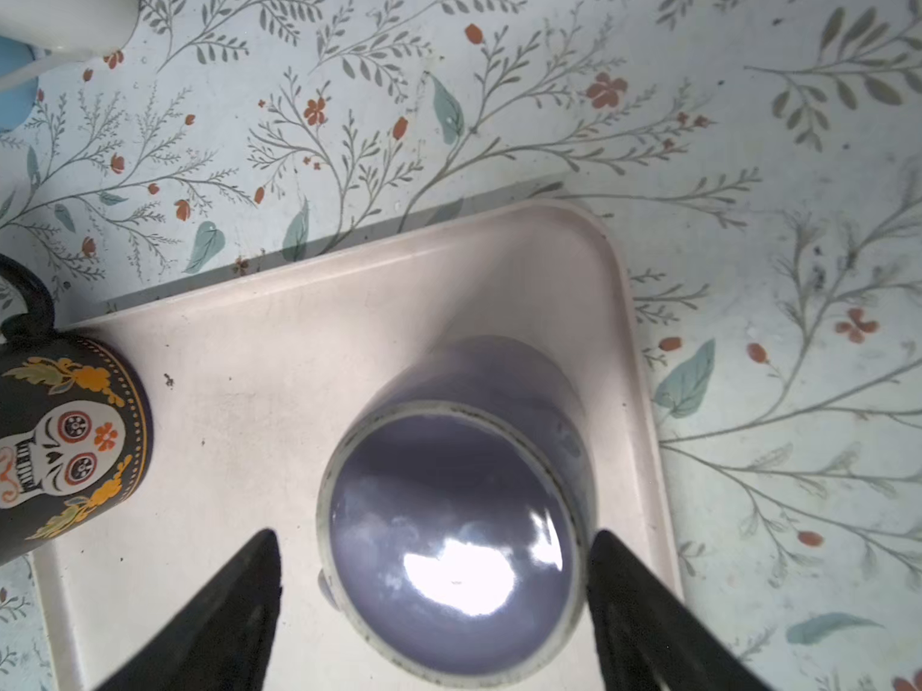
Shifting the gripper to the camera's left: is that moving closer to the dark mug at (x=15, y=426)?
Yes
To grab the dark mug at (x=15, y=426), should the gripper move toward the left or right side of the image?
Left
